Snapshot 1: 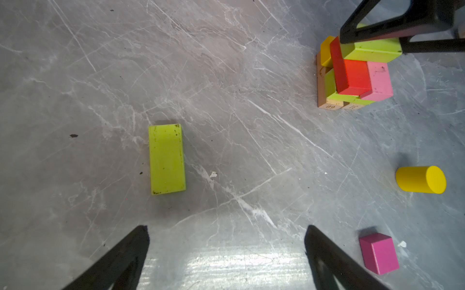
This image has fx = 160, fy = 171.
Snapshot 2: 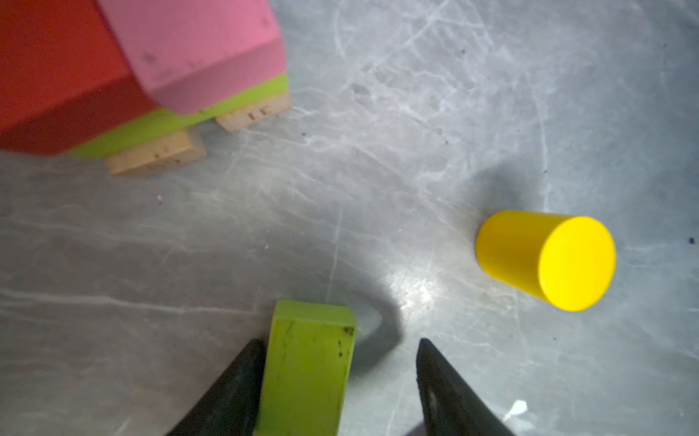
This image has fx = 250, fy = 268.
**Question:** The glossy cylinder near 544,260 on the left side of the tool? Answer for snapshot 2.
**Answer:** No.

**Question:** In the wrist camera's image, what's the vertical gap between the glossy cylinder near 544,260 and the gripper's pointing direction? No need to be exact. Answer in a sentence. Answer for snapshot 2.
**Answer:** To bring the jaws onto the glossy cylinder near 544,260 vertically in the wrist view, the gripper should travel 4 centimetres up.

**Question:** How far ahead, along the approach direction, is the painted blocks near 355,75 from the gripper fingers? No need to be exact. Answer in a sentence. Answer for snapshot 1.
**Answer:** Counting only the direction the gripper points, the painted blocks near 355,75 are ahead of the jaw tips by 12 centimetres.

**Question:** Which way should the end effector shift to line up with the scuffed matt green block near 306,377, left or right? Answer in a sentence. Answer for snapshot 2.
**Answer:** With respect to the fingers, the scuffed matt green block near 306,377 is located on the left.

